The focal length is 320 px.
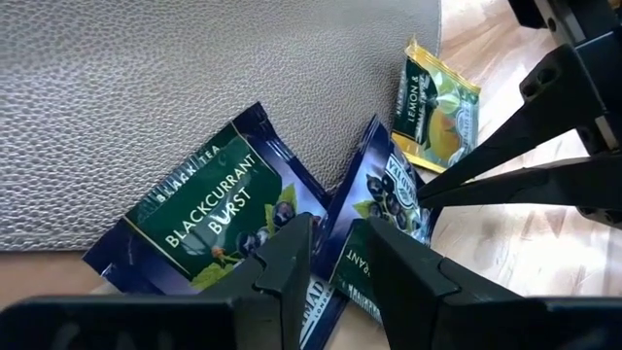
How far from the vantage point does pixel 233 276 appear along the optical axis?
6.3 centimetres

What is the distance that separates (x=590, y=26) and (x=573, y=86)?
0.024 metres

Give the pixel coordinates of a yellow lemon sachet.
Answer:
(438, 107)

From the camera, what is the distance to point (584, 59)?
128 mm

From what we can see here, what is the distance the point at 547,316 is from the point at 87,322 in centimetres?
5.3

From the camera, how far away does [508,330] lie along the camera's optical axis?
4.3cm

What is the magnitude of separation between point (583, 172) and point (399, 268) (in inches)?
4.43

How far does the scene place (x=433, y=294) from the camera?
0.201ft

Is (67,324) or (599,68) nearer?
(67,324)

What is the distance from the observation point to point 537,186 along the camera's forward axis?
5.52 inches

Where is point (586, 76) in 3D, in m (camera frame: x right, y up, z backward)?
(0.111, 0.041, -0.127)

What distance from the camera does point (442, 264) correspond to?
0.235ft

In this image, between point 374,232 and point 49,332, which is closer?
point 49,332

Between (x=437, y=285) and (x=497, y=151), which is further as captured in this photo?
(x=497, y=151)

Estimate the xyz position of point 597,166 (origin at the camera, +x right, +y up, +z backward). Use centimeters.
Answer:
(11.9, 0.5, -13.1)

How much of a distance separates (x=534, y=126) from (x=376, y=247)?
10.8 cm

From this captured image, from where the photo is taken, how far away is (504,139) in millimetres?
151

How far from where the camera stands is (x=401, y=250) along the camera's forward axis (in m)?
0.080
